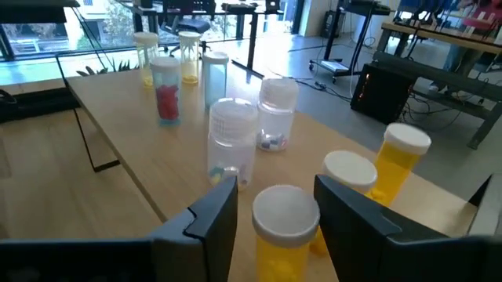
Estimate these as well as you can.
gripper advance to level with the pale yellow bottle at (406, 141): 4.9 centimetres
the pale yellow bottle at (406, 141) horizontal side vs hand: right
